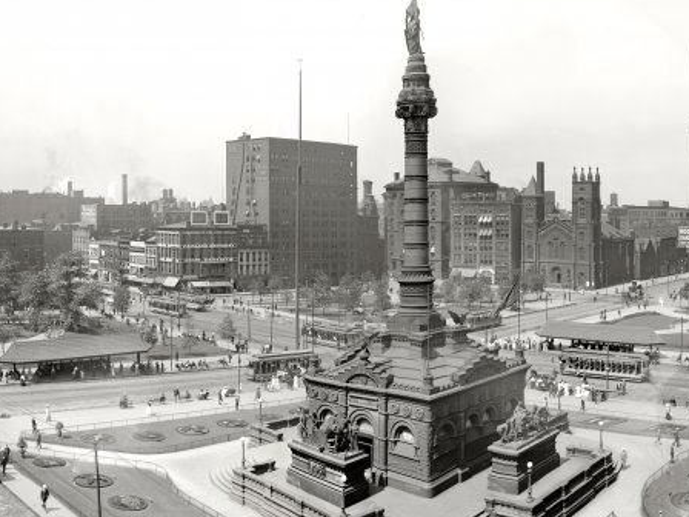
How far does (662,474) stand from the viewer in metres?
41.7

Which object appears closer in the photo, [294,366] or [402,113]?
[402,113]

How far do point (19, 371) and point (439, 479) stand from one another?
39300 mm

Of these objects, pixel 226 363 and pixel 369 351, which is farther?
pixel 226 363

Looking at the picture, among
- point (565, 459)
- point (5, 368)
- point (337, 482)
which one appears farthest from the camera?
point (5, 368)

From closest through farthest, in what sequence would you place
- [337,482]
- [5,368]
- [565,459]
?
[337,482] < [565,459] < [5,368]

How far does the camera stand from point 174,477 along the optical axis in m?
40.0

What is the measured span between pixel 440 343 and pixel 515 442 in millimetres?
7376

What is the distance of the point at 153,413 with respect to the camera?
53.6m

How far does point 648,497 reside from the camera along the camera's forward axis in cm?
3817

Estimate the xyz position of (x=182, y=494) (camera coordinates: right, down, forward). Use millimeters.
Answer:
(-6999, 10178, 37700)

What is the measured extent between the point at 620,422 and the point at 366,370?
829 inches

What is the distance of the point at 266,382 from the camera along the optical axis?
6600 centimetres

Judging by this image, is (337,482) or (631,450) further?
(631,450)

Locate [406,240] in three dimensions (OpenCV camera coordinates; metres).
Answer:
(2.88, -0.81, 41.69)

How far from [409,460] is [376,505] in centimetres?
378

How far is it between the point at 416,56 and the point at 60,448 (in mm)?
26418

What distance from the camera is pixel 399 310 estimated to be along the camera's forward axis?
43.0 m

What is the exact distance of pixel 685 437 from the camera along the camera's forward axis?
4902 cm

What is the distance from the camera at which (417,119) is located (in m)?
41.9

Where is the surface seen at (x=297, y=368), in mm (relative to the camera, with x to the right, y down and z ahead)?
(-3691, 8610, 69202)

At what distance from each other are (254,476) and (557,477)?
41.5ft

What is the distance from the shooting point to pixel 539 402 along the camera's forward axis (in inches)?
2317
